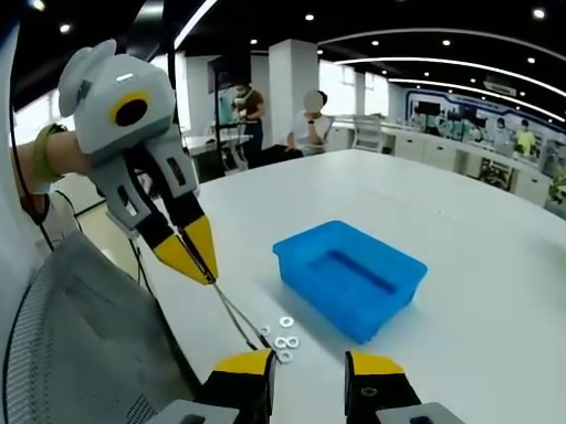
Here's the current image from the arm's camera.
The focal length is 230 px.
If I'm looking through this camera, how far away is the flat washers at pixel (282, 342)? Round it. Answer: About 22 cm.
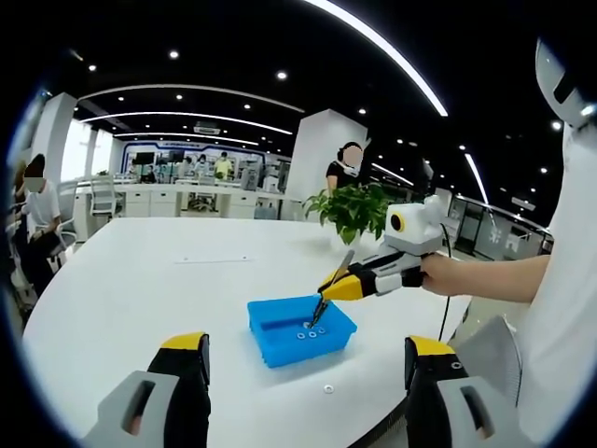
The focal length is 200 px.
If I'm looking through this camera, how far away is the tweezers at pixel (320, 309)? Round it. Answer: About 25 cm.
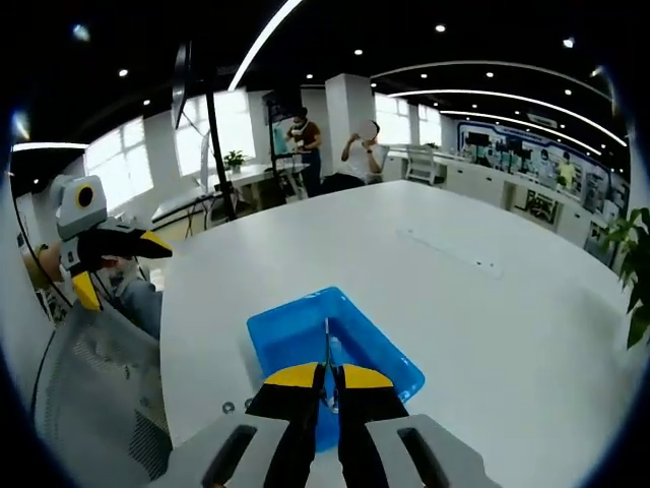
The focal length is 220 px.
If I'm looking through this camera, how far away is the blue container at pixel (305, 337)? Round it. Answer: About 27 cm.
